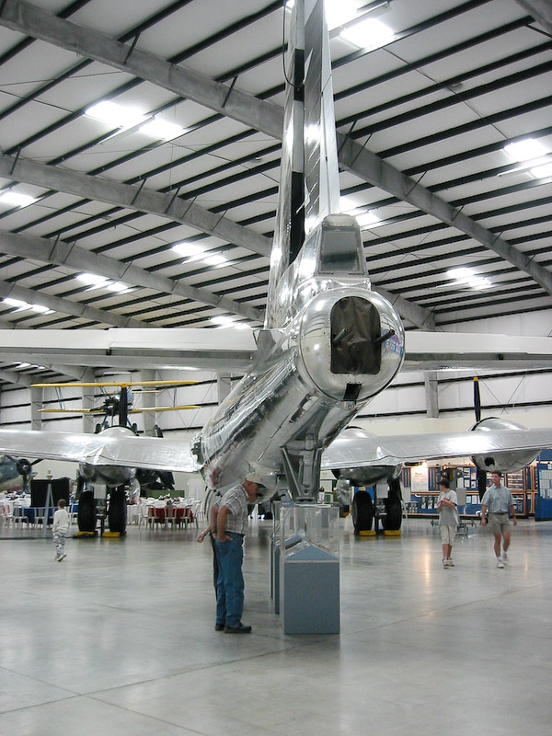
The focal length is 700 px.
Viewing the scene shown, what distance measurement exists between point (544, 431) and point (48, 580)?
9578 mm

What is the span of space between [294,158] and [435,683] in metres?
5.13

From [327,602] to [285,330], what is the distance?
2.45 metres

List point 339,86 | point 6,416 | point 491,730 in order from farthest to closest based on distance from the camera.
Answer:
1. point 6,416
2. point 339,86
3. point 491,730

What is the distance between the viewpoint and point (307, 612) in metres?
6.18

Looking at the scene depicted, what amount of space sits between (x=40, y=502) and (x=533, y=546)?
522 inches

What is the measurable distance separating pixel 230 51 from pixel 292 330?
10654mm

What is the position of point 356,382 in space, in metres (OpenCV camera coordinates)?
(0.58, 0.10, 5.05)

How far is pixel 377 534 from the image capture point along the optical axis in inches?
720

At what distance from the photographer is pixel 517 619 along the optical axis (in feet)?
22.2

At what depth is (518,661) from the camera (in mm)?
5121

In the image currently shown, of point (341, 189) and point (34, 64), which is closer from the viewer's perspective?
point (34, 64)

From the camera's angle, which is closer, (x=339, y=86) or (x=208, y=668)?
(x=208, y=668)

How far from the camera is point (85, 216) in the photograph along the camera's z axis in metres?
22.6

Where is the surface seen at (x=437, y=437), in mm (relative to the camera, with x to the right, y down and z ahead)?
(3324, 1430, 14344)

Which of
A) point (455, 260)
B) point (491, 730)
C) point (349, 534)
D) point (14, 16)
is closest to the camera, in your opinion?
point (491, 730)

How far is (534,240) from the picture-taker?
77.2ft

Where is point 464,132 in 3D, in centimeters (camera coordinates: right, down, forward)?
(456, -572, 1689)

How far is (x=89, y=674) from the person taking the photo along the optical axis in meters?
4.84

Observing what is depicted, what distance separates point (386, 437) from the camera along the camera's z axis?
48.2 ft

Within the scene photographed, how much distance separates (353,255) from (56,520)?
8.75 meters

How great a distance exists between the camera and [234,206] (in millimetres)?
21609

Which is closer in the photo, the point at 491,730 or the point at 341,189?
the point at 491,730
